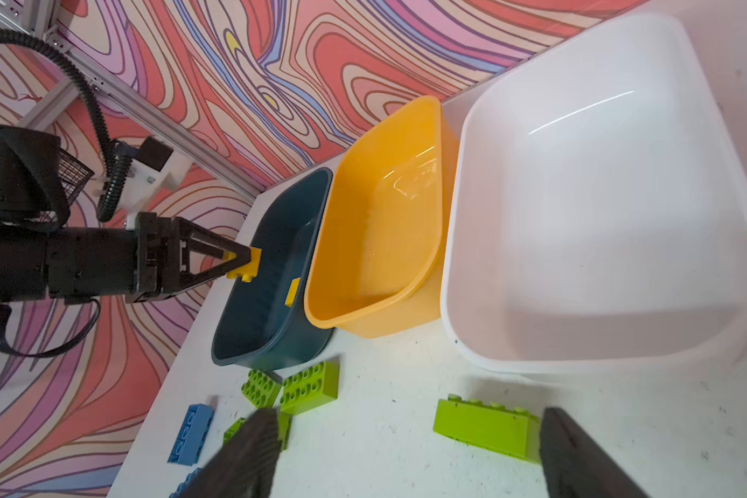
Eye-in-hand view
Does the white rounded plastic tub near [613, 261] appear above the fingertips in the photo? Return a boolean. True.
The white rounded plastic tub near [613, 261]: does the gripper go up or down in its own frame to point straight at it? In the gripper's frame, the vertical direction toward the white rounded plastic tub near [613, 261] is down.
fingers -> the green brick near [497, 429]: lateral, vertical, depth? 5.7 cm right, 10.9 cm down and 7.5 cm forward in the gripper frame.
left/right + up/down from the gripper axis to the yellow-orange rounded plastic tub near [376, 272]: The sideways and vertical offset from the gripper's axis to the yellow-orange rounded plastic tub near [376, 272] is 2.7 cm left and 14.4 cm down.
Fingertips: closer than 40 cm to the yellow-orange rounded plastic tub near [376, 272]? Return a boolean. True
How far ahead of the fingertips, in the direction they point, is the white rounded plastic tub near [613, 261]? The white rounded plastic tub near [613, 261]: 14.5 cm.
